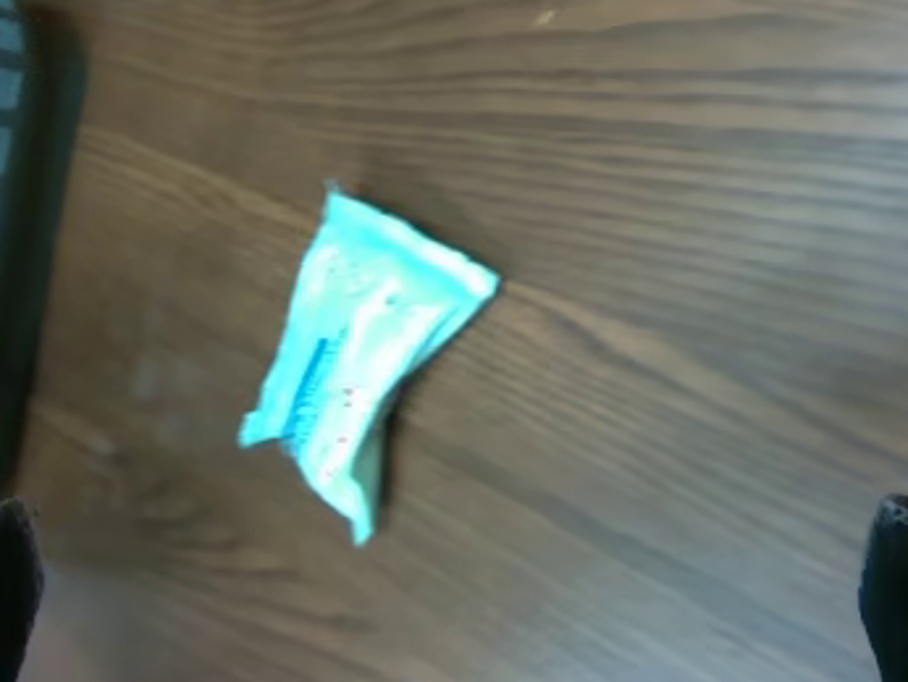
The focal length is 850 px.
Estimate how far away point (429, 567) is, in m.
0.353
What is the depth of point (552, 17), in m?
0.334
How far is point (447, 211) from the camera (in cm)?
35.6
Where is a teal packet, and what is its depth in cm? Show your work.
Pixel: (392, 289)
Edges: (297, 466), (417, 232)
Span in pixels = √((417 - 297)² + (466 - 232)²) = 263 px
Real span ≈ 11.2 cm
Depth = focal length · real span / span in pixels = 850 · 11.2 / 263 = 36.2 cm
